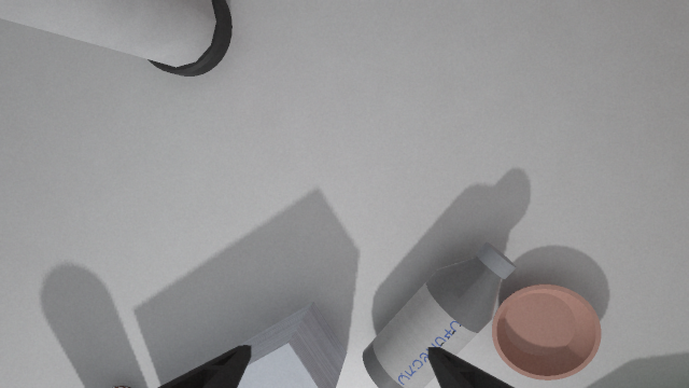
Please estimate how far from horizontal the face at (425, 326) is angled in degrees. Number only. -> 27
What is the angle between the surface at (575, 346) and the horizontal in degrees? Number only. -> 50
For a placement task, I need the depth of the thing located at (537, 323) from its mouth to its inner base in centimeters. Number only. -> 1.6
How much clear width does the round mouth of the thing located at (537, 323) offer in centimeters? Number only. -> 7.8
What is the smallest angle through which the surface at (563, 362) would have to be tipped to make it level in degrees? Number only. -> 57
